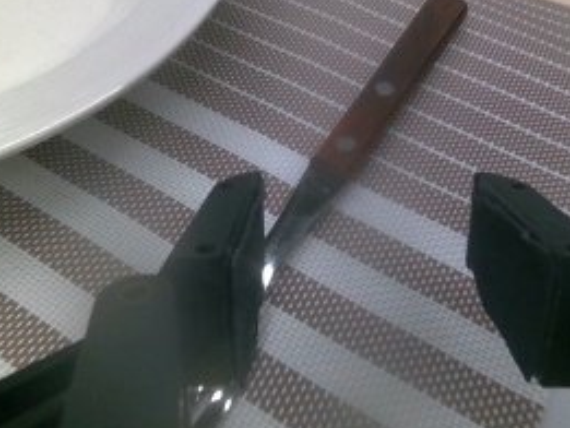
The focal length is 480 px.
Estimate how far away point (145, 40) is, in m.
0.13
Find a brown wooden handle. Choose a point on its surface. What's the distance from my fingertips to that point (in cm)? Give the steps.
Where the fingertips would meet: at (362, 206), depth ~ 11.2 cm
Brown wooden handle: at (354, 136), depth ~ 14.8 cm
Forward = object depth - fingertip depth = 14.8 - 11.2 = 3.6 cm
Right of the fingertips ~ 0.1 cm
Down from the fingertips ~ -2.0 cm
Straight-line distance = sqrt(forward**2 + right**2 + down**2) = sqrt(3.6**2 + 0.1**2 + (-2.0)**2) = 4.1 cm
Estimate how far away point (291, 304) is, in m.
0.12
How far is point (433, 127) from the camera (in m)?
0.16
